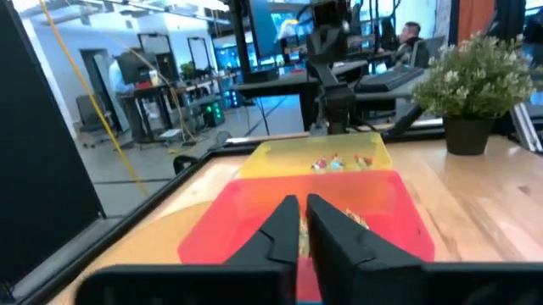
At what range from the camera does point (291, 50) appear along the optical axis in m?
0.542

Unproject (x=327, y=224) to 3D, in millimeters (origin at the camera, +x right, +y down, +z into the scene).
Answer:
(16, 20, 79)

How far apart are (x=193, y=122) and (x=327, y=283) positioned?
4834 mm

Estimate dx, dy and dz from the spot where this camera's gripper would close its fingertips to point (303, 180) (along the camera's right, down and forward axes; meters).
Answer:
(0.036, 0.019, 0.318)

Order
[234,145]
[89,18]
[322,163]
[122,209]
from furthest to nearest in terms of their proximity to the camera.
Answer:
1. [89,18]
2. [122,209]
3. [234,145]
4. [322,163]

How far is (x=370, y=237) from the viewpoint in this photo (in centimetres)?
6.9

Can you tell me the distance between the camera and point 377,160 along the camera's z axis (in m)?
0.501

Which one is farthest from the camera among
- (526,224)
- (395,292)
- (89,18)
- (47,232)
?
(89,18)

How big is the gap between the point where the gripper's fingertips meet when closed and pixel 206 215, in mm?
280

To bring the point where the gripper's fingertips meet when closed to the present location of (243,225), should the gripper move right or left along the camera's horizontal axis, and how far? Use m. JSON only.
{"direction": "left", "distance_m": 0.060}

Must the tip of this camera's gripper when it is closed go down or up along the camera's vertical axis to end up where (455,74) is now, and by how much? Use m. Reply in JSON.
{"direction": "up", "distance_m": 0.165}

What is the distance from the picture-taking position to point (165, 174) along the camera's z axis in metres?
3.270

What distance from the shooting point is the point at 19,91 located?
1.954 metres

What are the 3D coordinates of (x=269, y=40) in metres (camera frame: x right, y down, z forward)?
(-0.020, -0.516, 1.226)

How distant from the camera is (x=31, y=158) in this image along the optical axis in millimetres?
1981

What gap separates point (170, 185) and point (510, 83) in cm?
69.8

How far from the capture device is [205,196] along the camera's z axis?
58.7 cm

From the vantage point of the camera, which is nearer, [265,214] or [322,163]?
[265,214]

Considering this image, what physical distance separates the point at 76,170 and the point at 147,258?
7.984 ft

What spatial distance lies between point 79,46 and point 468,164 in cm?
593.6

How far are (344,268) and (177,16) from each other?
6025 millimetres

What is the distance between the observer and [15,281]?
5.822 ft

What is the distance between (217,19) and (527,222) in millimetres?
5753

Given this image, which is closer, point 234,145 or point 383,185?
point 383,185

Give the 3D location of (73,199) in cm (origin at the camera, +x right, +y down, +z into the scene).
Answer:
(-165.8, 36.6, 225.0)

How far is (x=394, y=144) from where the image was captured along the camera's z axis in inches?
27.56

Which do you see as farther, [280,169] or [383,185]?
[280,169]
